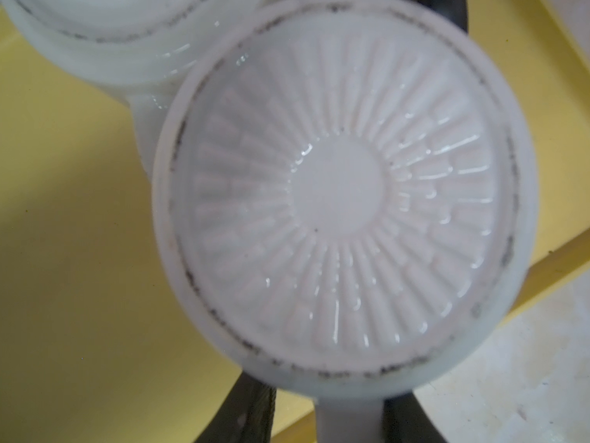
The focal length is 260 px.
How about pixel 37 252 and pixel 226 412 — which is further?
pixel 37 252

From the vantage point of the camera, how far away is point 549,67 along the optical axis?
0.391ft

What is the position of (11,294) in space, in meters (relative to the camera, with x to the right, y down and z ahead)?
(-0.152, 0.036, 0.157)

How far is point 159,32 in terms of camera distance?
0.062 m

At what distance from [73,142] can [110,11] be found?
0.116m

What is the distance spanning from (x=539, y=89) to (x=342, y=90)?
0.461 feet

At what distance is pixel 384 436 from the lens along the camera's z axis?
0.215ft

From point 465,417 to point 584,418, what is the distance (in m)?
0.061

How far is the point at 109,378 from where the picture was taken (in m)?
0.152

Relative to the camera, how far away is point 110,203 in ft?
0.490

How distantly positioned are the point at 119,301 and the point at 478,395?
19.5cm

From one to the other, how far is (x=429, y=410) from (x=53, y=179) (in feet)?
0.761

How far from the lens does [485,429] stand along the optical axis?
13.2 centimetres

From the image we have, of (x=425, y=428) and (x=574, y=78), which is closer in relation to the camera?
(x=425, y=428)

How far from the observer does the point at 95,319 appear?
0.498ft

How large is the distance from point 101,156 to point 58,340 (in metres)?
0.095

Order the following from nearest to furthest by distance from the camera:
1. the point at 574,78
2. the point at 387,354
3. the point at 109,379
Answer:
the point at 387,354
the point at 574,78
the point at 109,379

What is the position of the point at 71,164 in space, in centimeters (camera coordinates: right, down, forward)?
(-12.1, -3.0, 15.1)

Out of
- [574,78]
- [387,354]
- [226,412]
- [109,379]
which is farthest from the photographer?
[109,379]

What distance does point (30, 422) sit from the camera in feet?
0.516

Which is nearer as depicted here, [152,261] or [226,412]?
[226,412]

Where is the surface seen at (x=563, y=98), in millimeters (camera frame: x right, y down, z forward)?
(138, -59, 119)

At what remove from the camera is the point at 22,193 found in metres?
0.155
